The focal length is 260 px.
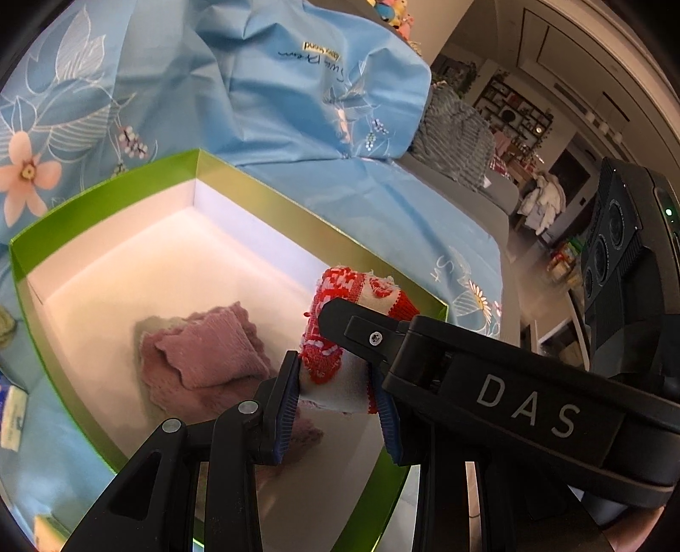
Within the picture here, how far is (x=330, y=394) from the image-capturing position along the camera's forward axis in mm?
104

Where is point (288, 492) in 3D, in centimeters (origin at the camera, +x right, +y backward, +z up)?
(-2.9, -12.2, -12.3)

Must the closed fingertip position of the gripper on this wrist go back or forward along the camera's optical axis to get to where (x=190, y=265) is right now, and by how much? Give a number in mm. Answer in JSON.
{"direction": "forward", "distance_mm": 69}

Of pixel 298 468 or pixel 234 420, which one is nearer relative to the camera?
pixel 234 420

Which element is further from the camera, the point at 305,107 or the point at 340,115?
the point at 340,115

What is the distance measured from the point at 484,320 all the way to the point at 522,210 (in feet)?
10.109

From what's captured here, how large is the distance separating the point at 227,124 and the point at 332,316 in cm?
34.3

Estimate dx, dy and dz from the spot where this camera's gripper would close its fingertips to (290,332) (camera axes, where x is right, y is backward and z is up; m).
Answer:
(-0.037, -0.071, 0.001)

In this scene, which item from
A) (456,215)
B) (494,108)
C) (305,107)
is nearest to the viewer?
(305,107)

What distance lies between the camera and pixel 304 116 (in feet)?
1.227

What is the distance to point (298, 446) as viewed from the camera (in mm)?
143

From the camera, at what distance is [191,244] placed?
214 millimetres

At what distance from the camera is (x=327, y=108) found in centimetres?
38.2

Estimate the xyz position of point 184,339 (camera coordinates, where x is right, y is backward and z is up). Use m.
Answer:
(-0.090, -0.135, -0.029)

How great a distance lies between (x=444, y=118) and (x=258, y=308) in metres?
1.237

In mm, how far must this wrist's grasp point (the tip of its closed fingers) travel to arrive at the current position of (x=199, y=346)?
81

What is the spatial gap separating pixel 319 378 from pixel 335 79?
48.3 centimetres

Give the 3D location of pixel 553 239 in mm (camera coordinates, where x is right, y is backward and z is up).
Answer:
(3297, -2924, 768)

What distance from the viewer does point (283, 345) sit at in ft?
0.631

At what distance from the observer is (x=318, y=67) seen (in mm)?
295

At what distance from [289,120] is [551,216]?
3.311 meters

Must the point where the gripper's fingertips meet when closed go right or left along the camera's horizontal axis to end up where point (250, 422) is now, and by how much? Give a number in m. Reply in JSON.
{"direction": "left", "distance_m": 0.026}

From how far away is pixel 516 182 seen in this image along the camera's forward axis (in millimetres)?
2271

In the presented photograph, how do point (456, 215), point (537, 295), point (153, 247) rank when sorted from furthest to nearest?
point (537, 295), point (456, 215), point (153, 247)

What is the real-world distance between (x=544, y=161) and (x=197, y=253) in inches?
178.48

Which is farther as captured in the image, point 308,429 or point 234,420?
point 308,429
